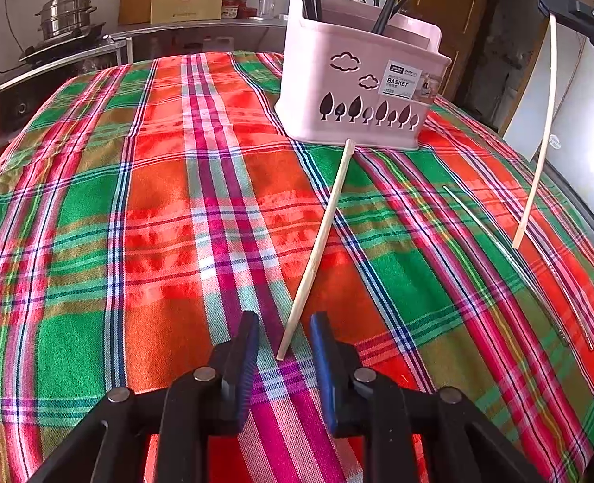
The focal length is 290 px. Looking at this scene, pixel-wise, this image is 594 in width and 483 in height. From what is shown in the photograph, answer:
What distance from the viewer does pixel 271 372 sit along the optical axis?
0.111 meters

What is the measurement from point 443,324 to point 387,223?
0.078m

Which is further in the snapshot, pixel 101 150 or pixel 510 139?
pixel 510 139

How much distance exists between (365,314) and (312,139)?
166mm

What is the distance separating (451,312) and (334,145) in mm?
174

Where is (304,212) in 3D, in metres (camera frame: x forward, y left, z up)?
(0.180, -0.005, 0.019)

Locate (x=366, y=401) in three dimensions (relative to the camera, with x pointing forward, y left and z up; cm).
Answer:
(6.9, -2.0, -4.5)

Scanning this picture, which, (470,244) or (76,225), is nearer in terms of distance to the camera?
(76,225)

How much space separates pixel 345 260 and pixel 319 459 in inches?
4.13

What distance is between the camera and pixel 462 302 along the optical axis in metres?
0.153

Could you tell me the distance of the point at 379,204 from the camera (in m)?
0.198

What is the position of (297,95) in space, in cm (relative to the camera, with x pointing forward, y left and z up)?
(22.6, -0.1, 12.7)

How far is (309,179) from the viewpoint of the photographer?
20.3 cm

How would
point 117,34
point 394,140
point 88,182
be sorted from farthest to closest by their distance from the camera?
point 117,34 > point 394,140 > point 88,182

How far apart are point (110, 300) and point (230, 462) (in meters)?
0.095

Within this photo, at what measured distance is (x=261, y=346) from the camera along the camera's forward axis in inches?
4.67

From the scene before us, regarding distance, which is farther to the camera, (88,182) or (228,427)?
(88,182)

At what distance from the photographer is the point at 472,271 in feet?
0.562

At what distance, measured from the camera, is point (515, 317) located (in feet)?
0.498

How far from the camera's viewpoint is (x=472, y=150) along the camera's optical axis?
12.24 inches

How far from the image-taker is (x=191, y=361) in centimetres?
10.7

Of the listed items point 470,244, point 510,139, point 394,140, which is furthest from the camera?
point 510,139
